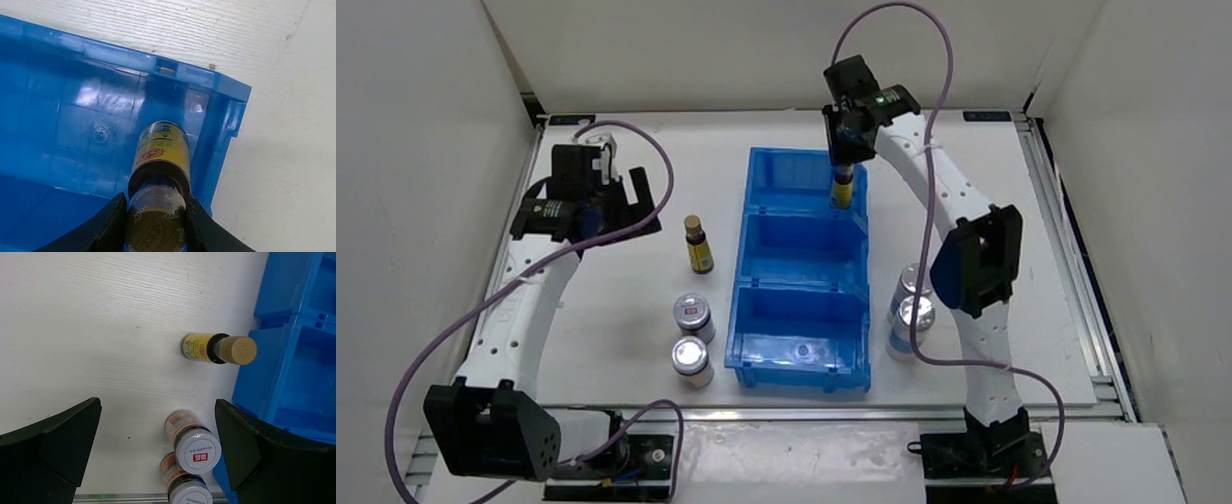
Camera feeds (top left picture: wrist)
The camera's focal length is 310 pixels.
Operator: How far in front of the end effector tip, along its axis, is the slim amber bottle near [160, 170]? Use cm.
Robot: I'd say 2.2 centimetres.
